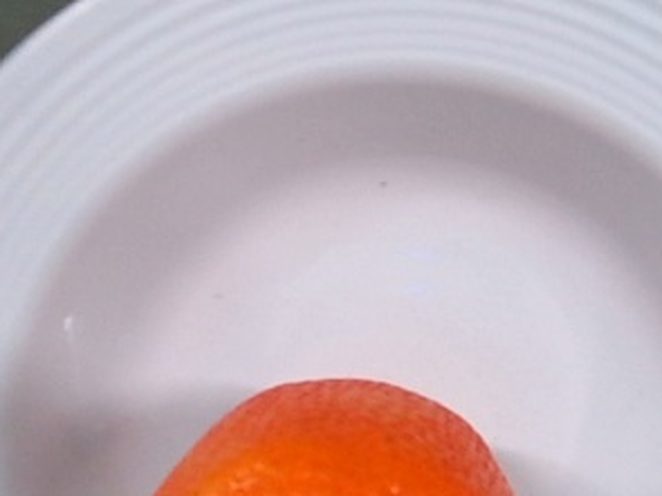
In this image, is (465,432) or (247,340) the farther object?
(247,340)

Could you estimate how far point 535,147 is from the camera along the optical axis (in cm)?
17.3

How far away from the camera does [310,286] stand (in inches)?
7.36

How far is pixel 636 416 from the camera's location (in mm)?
178

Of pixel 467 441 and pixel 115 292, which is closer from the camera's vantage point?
pixel 467 441

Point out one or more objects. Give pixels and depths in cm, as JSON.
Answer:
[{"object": "plate", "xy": [411, 178], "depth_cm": 18.2}]

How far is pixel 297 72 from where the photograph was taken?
0.564 feet

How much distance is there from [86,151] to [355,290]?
0.199 ft

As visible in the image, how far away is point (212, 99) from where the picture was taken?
0.173 metres

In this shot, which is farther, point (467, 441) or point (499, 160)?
point (499, 160)

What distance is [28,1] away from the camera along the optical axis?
207 mm

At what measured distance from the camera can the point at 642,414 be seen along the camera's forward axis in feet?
0.584

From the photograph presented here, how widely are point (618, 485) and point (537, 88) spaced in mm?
85

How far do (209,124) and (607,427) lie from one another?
0.103m

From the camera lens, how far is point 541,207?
17.9cm

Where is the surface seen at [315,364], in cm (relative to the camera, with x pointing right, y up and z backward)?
(-0.3, -2.5, -18.7)

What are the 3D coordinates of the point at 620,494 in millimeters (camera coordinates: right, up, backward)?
(62, -53, -179)
